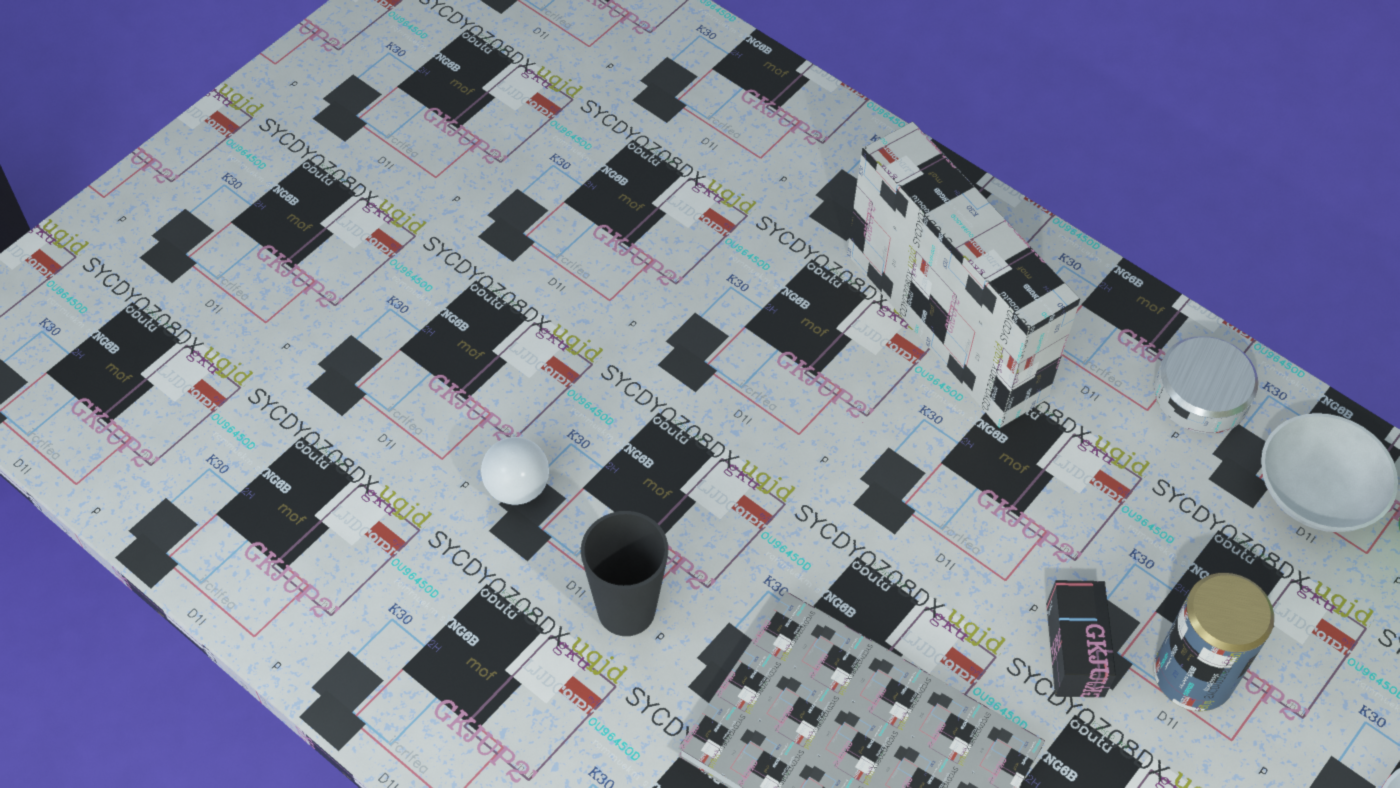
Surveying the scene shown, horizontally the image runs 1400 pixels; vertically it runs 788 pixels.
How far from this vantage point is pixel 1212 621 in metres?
1.424

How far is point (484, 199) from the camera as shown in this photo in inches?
70.02

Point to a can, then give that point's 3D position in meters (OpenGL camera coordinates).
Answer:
(1213, 641), at (0.385, -0.186, -1.417)

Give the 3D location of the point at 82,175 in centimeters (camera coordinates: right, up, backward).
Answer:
(-83.5, 29.5, -255.7)

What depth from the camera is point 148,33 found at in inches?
106.14

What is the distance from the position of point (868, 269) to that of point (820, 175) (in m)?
0.126

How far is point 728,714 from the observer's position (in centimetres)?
148.8

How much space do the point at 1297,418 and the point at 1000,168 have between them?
102.7 cm

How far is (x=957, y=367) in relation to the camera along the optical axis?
1.668m

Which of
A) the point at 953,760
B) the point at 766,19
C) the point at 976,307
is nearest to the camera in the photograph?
the point at 953,760

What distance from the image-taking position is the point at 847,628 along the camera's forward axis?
1.530 m

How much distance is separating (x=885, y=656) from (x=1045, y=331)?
296 mm

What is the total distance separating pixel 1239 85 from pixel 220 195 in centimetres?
153.7

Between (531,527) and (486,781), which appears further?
(531,527)

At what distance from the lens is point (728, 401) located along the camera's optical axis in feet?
5.460

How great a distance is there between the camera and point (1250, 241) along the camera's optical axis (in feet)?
8.316

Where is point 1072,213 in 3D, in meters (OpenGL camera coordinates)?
(0.503, 0.244, -2.554)

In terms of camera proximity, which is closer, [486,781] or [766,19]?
[486,781]
